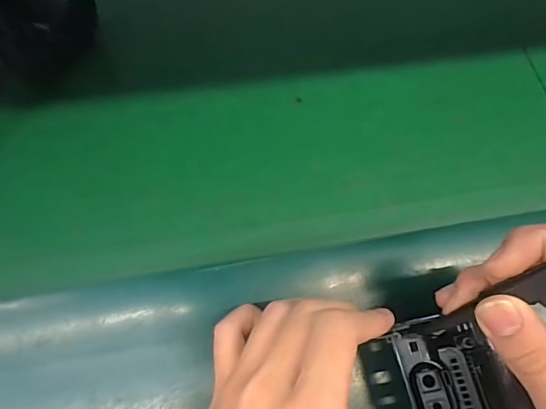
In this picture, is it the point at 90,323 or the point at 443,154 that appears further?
the point at 443,154

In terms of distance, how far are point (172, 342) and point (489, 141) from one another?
26.5cm

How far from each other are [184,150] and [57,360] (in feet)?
0.503

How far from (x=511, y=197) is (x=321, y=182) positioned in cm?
13.7

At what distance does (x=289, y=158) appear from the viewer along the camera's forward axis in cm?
30.5

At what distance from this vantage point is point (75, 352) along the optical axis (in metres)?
0.229

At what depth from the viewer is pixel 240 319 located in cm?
22.5

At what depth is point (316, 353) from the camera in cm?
18.4

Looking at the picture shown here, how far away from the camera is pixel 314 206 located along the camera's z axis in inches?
11.62

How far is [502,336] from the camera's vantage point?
18.6cm

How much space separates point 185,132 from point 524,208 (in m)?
0.246

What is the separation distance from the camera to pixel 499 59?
0.357 metres

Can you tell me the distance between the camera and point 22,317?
0.231 m

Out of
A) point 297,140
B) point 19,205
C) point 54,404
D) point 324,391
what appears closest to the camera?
point 324,391

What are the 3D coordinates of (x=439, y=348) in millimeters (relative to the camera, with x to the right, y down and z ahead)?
(86, 76, 228)

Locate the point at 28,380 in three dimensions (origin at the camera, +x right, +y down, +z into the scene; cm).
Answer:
(-13.5, 9.7, 22.5)

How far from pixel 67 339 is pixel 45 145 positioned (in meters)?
0.133

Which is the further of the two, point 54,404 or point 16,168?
point 16,168

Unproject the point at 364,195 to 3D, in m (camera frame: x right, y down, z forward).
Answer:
(0.063, -0.006, 0.304)

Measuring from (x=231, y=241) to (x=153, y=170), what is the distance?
0.246 ft

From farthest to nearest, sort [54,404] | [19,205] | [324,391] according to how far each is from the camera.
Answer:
1. [19,205]
2. [54,404]
3. [324,391]

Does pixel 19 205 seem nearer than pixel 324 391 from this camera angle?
No

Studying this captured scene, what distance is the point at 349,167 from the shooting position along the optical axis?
1.012 ft
